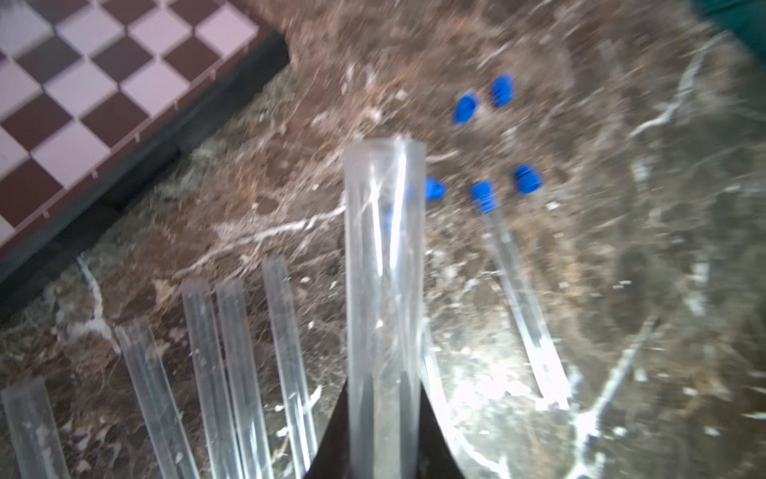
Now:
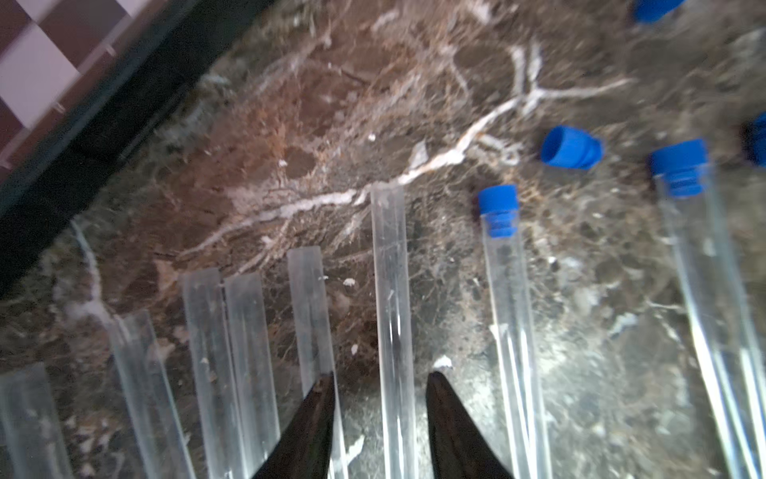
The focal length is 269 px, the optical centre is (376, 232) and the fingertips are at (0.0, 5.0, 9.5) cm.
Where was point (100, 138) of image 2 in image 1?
[118, 193]
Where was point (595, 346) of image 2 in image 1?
[457, 300]
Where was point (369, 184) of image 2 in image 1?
[315, 215]
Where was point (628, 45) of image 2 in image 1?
[454, 134]
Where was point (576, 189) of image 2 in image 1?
[438, 211]
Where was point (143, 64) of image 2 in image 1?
[159, 145]
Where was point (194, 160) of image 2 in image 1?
[186, 207]
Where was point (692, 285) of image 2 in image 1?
[501, 258]
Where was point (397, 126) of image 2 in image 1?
[331, 179]
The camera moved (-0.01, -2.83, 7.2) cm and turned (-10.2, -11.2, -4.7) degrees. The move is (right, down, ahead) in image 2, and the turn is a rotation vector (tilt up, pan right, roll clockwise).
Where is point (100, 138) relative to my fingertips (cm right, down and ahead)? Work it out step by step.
Match in image 1: (118, 193)
Lens distortion: small
Corrected for the turn = (118, 193) rotated by (10.2, 11.2, 4.7) degrees = (201, 135)
Shift in x = 201 - 100 = 101 px
Pixels from centre = 201 - 376 = -175 px
Depth = (focal length × move right - pixels from centre × move ahead) / shift = (269 × (-0.01) - (-175) × 7.2) / 101 = (-2.69 - (-1260)) / 101 = 1257.31 / 101 = 12.4 cm
Right of the camera ≈ -12.8 cm
Down from the camera ≈ -4.1 cm
Offset = (right, down, depth) - fingertips = (-12.8, -4.1, 12.4) - (0.0, 5.0, 9.5) = (-12.8, -9.1, 2.9) cm
If I closed now, would that point be between the fingertips? no
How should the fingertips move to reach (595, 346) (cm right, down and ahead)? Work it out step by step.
Match in image 1: (457, 300)
Lens distortion: small
Corrected for the turn = (457, 300) rotated by (10.2, 11.2, 4.7) degrees = (511, 263)
Shift in x = 511 - 595 = -84 px
Pixels from centre = 511 - 376 = 135 px
Depth = (focal length × move right - pixels from centre × move ahead) / shift = (269 × (-0.01) - 135 × 7.2) / (-84) = (-2.69 - 972) / (-84) = -974.69 / (-84) = 11.6 cm
Right of the camera ≈ 9.5 cm
Down from the camera ≈ 4.7 cm
Offset = (right, down, depth) - fingertips = (9.5, 4.7, 11.6) - (0.0, 5.0, 9.5) = (9.5, -0.3, 2.1) cm
If I closed now, would that point be between the fingertips? no
